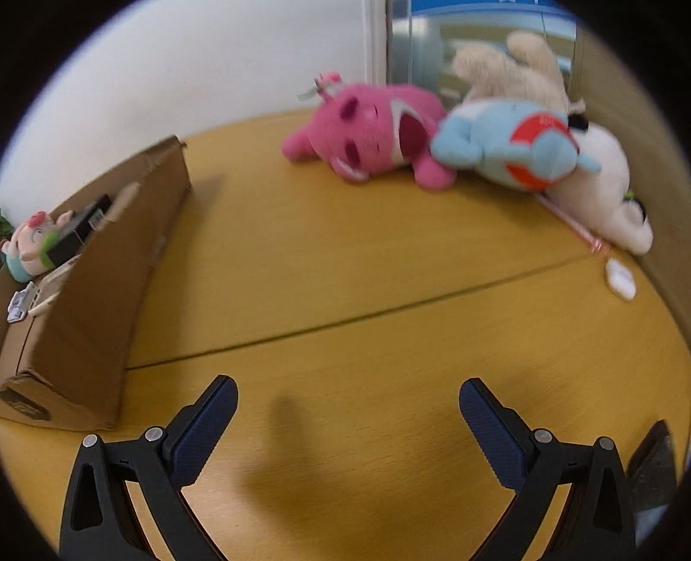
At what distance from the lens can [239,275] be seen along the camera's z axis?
0.615 feet

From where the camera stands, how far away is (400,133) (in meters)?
0.220

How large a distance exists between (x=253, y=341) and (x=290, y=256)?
75mm

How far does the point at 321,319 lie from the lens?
16.1cm

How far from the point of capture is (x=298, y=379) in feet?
0.452

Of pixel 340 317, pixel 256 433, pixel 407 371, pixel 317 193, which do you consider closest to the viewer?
pixel 256 433

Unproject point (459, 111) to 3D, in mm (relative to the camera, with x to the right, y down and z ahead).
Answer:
(120, -196, 211)

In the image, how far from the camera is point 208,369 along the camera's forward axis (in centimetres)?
14.0

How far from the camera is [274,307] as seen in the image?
0.553ft

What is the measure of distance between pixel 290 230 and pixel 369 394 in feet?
0.498

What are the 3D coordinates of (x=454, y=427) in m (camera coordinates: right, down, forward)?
(0.056, 0.066, 0.116)

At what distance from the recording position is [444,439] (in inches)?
4.45

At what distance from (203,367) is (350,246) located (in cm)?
13.7

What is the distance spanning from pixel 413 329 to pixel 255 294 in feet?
0.349

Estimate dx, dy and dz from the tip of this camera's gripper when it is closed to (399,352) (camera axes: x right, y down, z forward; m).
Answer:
(0.029, -0.005, 0.017)

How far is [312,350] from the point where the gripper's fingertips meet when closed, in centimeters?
2.9

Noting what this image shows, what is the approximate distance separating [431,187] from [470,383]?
224 millimetres

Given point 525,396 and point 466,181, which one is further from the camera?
point 466,181

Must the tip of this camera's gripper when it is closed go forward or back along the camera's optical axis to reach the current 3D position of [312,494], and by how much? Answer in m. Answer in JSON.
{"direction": "back", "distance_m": 0.030}

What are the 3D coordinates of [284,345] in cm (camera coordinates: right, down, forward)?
(-3.6, 2.8, 15.2)

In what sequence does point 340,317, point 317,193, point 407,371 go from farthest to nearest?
point 317,193 > point 340,317 > point 407,371

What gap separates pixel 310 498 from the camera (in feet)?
0.320

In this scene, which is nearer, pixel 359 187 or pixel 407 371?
pixel 407 371

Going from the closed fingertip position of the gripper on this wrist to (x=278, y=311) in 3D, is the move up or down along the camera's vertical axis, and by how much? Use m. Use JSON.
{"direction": "up", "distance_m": 0.028}

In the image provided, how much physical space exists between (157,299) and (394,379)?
0.187 meters

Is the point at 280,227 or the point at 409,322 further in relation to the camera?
the point at 280,227

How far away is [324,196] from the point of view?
257mm
